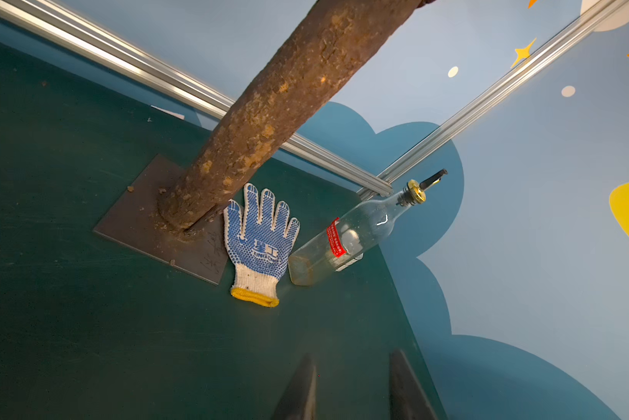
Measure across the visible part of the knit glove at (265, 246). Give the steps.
Physical size ≈ 11.2 cm
Edge pixels: (224, 235), (289, 253)
Size in pixels = sqrt((289 - 224)^2 + (253 - 235)^2) = 67 px
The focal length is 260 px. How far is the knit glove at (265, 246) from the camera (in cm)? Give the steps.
Depth = focal length * physical size / size in pixels = 260 * 11.2 / 67 = 43.5 cm
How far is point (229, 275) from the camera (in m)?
0.36
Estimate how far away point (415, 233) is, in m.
0.75
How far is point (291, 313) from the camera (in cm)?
41.0
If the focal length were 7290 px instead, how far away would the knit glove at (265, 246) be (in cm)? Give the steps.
Depth = focal length * physical size / size in pixels = 7290 * 11.2 / 67 = 1218.6 cm
